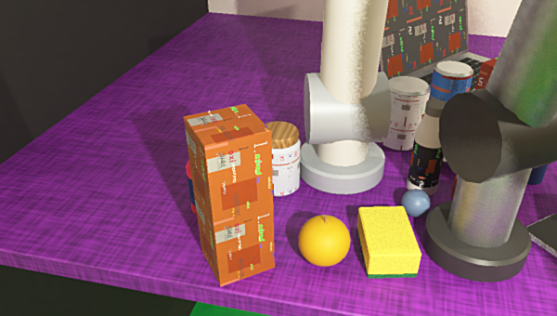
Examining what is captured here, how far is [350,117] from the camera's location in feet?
2.225

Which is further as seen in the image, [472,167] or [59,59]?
[59,59]

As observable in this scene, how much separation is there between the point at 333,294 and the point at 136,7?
85.9cm

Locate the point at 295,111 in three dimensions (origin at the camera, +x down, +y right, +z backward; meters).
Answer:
(-0.090, 0.034, -0.965)

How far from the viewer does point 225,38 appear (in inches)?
52.65

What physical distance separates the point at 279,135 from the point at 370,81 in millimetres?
145

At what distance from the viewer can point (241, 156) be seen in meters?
0.499

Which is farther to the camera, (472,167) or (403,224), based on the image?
(403,224)

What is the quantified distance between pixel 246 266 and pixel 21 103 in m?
0.518

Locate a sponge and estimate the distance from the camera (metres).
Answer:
[387,243], 0.580 metres

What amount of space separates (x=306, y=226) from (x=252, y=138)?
15.1 centimetres

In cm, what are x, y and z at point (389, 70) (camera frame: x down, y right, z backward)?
(-18.5, 23.4, -103.1)

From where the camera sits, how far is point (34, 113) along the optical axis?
87.5 cm

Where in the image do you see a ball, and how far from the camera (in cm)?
(415,203), 65.8 cm

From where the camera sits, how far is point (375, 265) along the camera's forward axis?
22.45 inches

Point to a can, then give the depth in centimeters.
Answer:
[406,111], 79.0 centimeters

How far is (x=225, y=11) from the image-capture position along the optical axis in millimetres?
1534

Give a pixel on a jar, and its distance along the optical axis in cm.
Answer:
[285, 157], 68.7 cm

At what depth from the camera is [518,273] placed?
585mm

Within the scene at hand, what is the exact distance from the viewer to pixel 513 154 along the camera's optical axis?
0.480 metres
